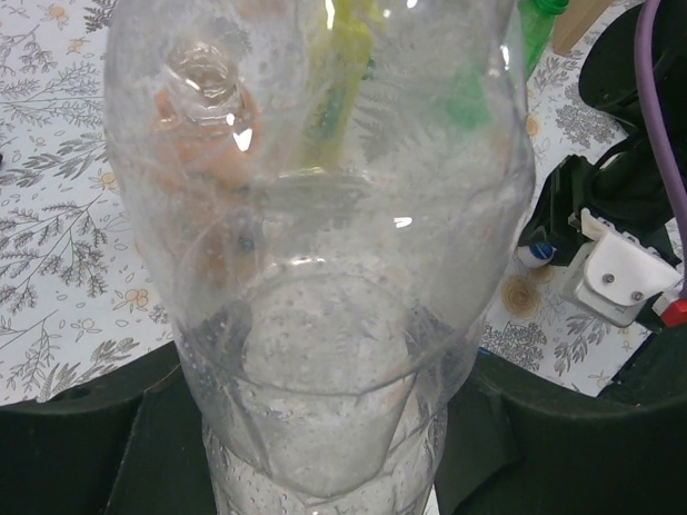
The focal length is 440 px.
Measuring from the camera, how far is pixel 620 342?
41.8 cm

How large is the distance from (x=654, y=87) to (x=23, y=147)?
0.45m

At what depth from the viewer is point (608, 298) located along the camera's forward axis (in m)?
0.26

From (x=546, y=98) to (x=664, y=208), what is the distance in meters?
0.27

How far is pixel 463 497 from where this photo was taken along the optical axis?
9.2cm

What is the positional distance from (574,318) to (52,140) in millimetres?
498

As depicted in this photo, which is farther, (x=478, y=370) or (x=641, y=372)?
(x=641, y=372)

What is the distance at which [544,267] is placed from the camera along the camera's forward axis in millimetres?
429

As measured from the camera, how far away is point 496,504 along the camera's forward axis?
74mm

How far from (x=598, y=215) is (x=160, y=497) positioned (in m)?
0.31

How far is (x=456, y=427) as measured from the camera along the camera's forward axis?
98 millimetres

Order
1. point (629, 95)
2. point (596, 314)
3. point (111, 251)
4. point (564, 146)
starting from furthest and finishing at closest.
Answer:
point (564, 146) → point (111, 251) → point (596, 314) → point (629, 95)

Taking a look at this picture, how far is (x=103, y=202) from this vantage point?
35.7 cm

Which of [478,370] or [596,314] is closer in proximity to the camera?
[478,370]

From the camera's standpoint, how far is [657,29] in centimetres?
22.7

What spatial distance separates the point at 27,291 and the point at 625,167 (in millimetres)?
439

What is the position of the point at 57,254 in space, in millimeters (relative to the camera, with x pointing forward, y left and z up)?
(334, 226, 3)

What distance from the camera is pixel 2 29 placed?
1.294 ft

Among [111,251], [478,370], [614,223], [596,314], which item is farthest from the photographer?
[111,251]

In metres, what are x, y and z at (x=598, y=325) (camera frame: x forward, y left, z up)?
(0.419, -0.244, -0.065)

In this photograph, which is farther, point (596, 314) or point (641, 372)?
point (641, 372)

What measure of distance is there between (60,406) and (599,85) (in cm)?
29.4

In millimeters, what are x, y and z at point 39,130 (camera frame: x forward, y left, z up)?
(367, 263, 110)
